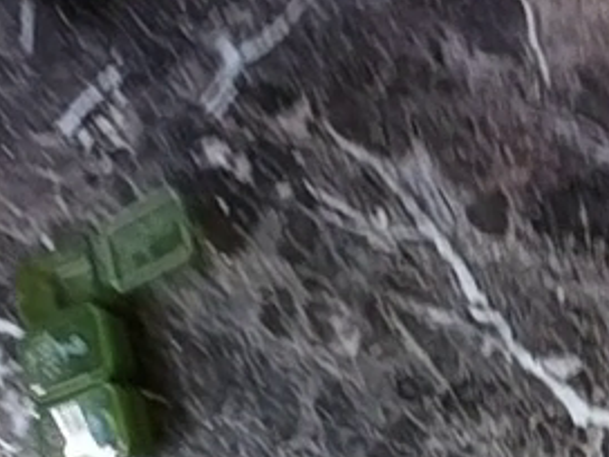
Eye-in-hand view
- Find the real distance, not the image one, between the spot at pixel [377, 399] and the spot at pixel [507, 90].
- 12.3 cm
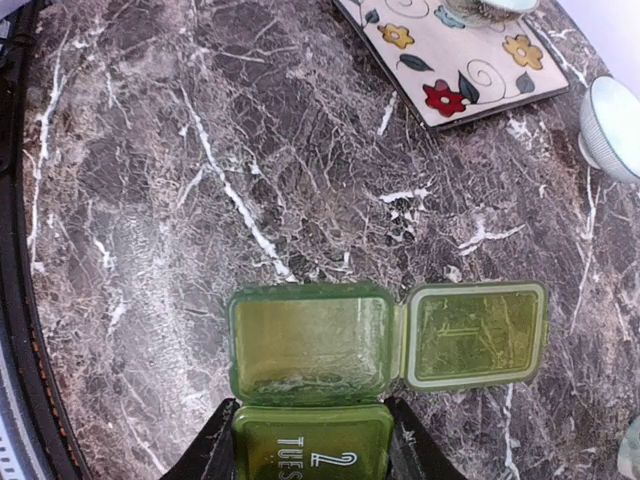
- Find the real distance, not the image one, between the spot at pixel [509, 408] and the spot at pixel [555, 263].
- 12.8 cm
